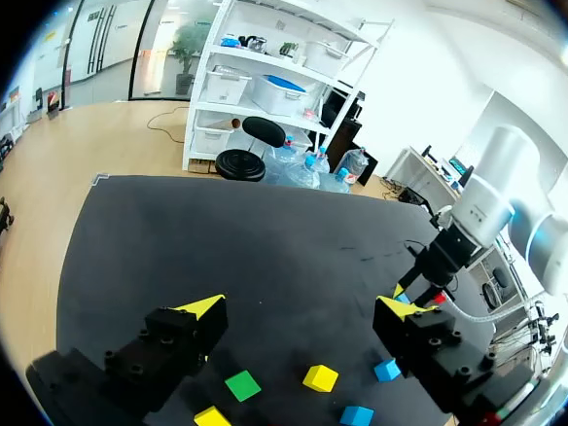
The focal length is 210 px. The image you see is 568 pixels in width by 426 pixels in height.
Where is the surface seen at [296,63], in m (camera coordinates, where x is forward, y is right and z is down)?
(1.170, 0.062, -1.064)

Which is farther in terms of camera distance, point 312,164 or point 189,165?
point 189,165

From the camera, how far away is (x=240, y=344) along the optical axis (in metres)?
0.218

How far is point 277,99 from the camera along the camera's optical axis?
4.092 ft

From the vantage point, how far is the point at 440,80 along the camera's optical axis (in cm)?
160.7

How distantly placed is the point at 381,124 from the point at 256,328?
2.550 m

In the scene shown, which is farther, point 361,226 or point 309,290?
point 361,226

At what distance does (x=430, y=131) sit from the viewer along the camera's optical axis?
7.128 ft

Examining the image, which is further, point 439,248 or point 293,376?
point 439,248

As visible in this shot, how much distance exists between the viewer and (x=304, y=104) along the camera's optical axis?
1.767 m

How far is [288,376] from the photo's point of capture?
0.202 meters

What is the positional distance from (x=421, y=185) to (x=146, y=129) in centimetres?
384.8

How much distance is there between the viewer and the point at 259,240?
349mm

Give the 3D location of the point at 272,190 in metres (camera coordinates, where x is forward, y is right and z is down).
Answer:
(0.459, -0.025, -0.052)

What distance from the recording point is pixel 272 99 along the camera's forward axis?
1.249 meters

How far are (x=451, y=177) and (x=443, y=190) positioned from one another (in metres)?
0.521

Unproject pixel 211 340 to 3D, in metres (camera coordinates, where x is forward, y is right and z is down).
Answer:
(0.079, -0.036, 0.060)

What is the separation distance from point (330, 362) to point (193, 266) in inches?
9.58

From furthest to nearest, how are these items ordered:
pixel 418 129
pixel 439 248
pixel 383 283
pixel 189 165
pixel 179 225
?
pixel 418 129 > pixel 189 165 > pixel 383 283 > pixel 179 225 > pixel 439 248

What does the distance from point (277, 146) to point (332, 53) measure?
2.578 feet

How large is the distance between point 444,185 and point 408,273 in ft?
7.694

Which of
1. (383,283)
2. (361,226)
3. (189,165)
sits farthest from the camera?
(189,165)

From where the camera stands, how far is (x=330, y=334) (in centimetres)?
26.5
